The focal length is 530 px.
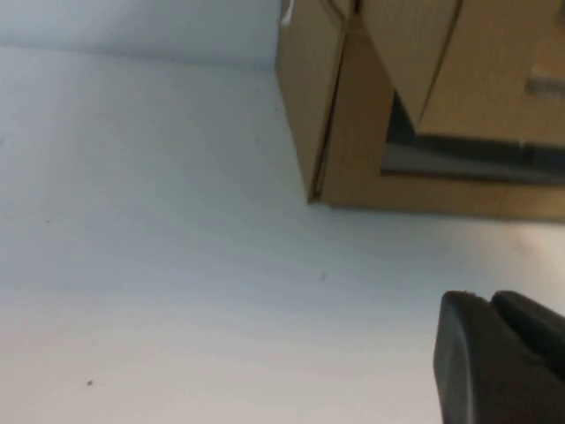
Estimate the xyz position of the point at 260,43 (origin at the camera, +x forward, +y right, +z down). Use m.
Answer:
(0.649, -0.019, -0.212)

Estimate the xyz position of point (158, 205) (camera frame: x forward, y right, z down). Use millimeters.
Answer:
(416, -92, -11)

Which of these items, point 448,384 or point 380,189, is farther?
point 380,189

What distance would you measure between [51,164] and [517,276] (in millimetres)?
383

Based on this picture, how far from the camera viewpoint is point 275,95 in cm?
65.4

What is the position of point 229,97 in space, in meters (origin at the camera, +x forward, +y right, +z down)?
(0.625, -0.055, -0.142)

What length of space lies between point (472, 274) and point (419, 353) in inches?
4.39

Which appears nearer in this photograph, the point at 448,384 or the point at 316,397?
the point at 448,384

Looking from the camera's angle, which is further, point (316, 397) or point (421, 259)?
point (421, 259)

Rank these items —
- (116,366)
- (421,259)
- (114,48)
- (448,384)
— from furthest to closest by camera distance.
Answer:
(114,48)
(421,259)
(116,366)
(448,384)

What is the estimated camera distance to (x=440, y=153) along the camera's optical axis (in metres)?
0.43

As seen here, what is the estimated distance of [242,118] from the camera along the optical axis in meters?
0.58

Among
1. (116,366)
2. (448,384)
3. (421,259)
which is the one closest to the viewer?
(448,384)

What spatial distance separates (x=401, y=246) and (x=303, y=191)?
3.75 inches

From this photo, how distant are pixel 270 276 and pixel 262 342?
0.06 m

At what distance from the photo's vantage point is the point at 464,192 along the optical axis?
444mm

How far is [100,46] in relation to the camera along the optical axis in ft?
2.05

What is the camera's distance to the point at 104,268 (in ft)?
1.13

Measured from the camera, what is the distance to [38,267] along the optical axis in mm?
336

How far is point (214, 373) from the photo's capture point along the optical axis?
292 mm

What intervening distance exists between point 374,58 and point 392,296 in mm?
165

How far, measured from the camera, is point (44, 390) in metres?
0.26

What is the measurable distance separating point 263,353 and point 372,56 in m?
0.21
